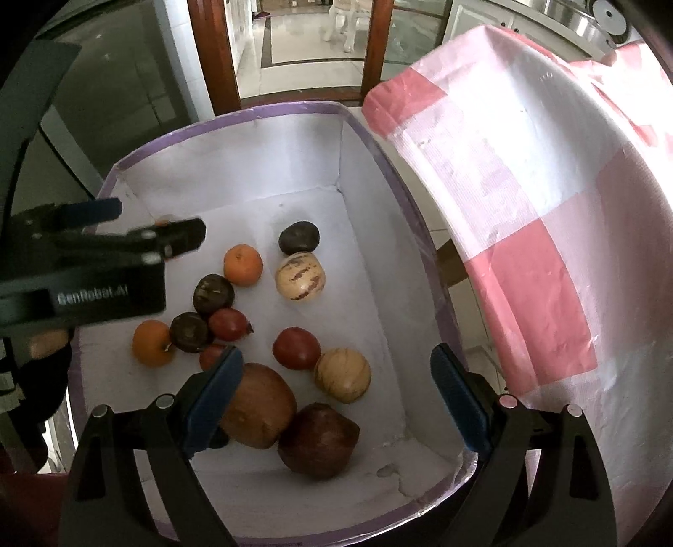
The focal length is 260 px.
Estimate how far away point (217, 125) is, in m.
0.193
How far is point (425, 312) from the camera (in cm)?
15.3
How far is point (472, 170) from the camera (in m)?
0.077
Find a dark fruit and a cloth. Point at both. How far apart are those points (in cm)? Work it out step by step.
Dark fruit: pixel (300, 236), depth ≈ 24.0 cm
Cloth: pixel (543, 160), depth ≈ 6.2 cm
Difference in the image plane ≈ 10.7 cm
Depth difference = 24.0 - 6.2 = 17.8 cm
Straight-line distance = sqrt(difference in the image plane^2 + depth difference^2) = sqrt(10.7^2 + 17.8^2) = 20.8 cm
